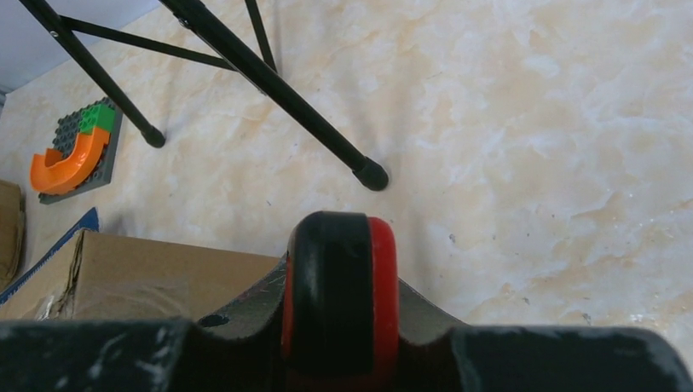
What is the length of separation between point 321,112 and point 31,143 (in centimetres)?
51.8

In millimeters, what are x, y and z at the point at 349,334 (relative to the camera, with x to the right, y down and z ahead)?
(0, 24, 64)

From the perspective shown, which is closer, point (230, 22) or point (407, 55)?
point (407, 55)

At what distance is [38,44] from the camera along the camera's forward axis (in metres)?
0.60

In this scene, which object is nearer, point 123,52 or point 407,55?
point 407,55

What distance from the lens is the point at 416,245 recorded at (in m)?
0.25

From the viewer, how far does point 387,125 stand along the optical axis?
0.29 metres

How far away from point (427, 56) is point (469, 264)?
0.17 metres

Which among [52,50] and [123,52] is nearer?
[123,52]

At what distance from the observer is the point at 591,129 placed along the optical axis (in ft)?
0.74

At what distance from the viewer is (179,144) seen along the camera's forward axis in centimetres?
39.8

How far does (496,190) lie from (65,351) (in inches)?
9.50

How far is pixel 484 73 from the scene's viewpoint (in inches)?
10.57

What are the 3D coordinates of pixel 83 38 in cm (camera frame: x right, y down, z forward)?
(-42.4, -25.3, 58.8)

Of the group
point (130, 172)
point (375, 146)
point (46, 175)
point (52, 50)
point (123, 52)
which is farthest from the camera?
point (52, 50)

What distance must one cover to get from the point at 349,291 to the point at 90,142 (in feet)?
1.55

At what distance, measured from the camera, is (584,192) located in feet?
0.71

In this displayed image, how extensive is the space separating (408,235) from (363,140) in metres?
0.09

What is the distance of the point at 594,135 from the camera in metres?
0.22

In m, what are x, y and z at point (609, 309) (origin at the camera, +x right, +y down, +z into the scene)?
(0.140, 0.061, 0.194)

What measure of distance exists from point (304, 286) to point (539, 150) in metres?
0.22

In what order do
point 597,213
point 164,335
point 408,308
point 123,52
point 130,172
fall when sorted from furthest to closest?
point 123,52
point 130,172
point 597,213
point 408,308
point 164,335

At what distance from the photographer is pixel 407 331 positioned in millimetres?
69
